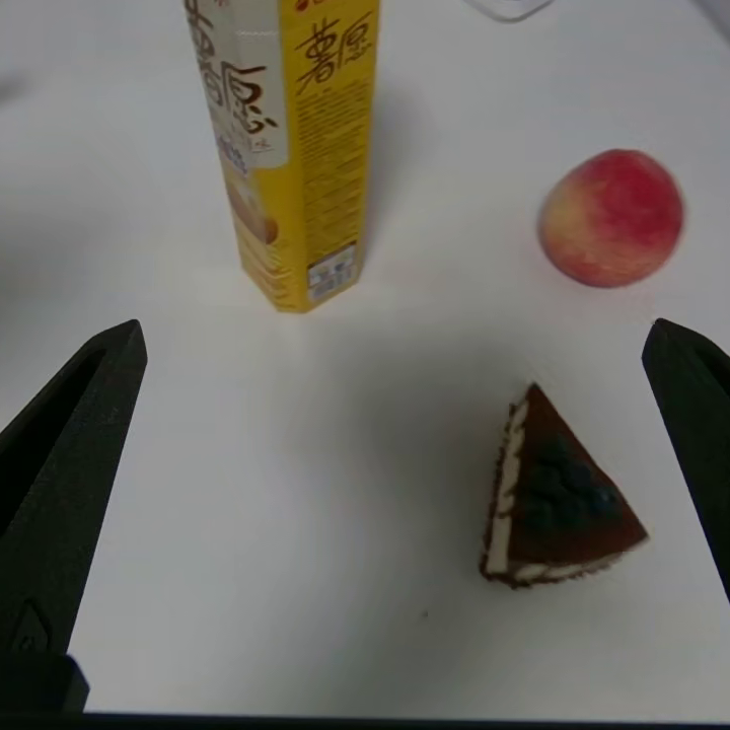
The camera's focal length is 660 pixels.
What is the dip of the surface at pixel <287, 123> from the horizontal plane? 90°.
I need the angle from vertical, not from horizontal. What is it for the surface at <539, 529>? 78°.
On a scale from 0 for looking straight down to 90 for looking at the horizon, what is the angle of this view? 26°.
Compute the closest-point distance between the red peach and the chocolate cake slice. 0.091 m.
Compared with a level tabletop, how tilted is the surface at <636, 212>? 36°.
